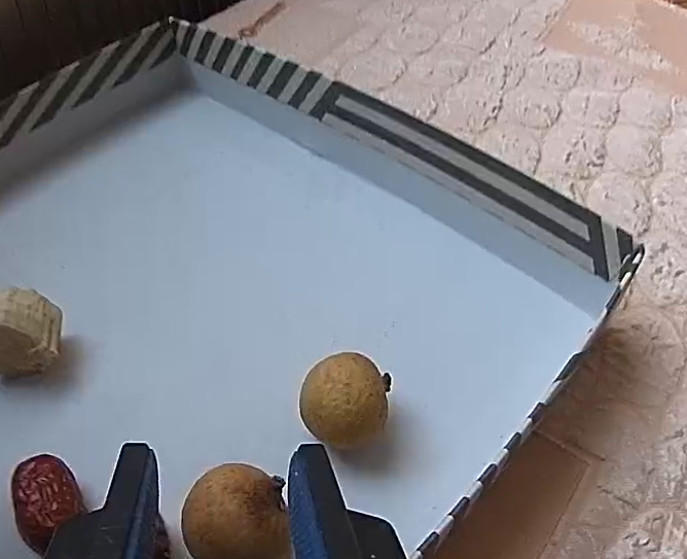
Q1. Give the depth of pixel (297, 55) relative to the camera. Use cm.
A1. 32.2

Q2. distance from camera to pixel (544, 34), in cm?
A2. 35.6

Q3. the depth at pixel (142, 50), in cm?
A3. 26.3

Q4. Would you say pixel (382, 16) sits under 10 cm away from the camera? (Y/N)
A4. N.

Q5. Quick one: depth of pixel (652, 337), in cm?
A5. 20.2

Q6. What is the direct line distance between pixel (297, 55) and pixel (544, 34), in cm?
A6. 15.6

Q7. Can you estimate how far pixel (652, 337) is from pixel (142, 50), in cm?
A7. 23.9

Q8. Compute the norm of the vector from pixel (142, 238) to pixel (13, 223). Use cm.
A8. 5.6

